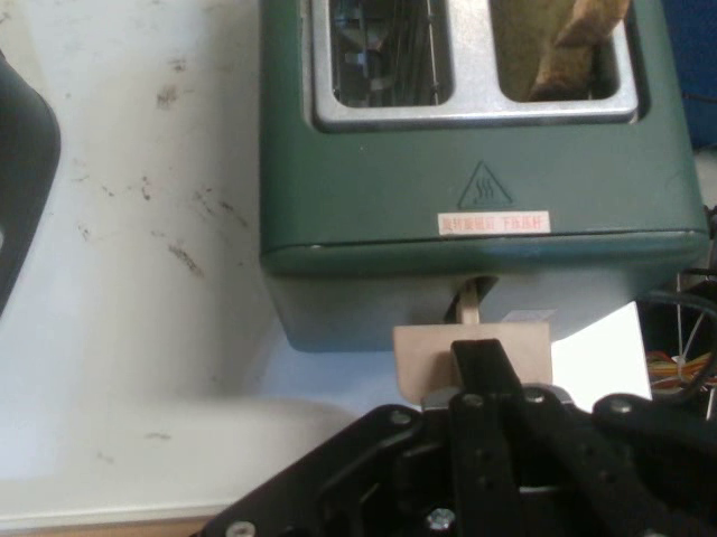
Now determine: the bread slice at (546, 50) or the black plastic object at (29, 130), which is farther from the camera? My answer is the black plastic object.
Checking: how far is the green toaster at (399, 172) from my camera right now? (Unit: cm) I'd estimate 18.8 centimeters.
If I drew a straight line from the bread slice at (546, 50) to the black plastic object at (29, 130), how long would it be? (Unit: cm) Around 24.3 centimeters, point to point.
